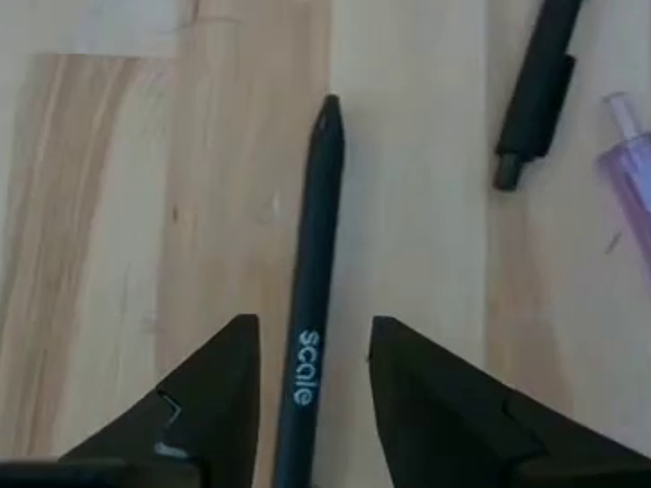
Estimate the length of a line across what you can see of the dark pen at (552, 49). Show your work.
Physical span ≈ 1.2 cm
Opposite edges: (530, 42), (571, 55)
Span in pixels = √((571 − 530)² + (55 − 42)²) = 43 px
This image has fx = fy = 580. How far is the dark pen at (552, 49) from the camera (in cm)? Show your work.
Distance from the camera = focal length × physical span / span in pixels = 580 × 1.2 / 43 = 16.2 cm
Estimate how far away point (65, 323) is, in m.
0.16
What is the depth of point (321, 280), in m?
0.15
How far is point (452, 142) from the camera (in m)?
0.16
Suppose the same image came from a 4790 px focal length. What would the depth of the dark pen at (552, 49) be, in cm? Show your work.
Distance from the camera = focal length × physical span / span in pixels = 4790 × 1.2 / 43 = 133.7 cm
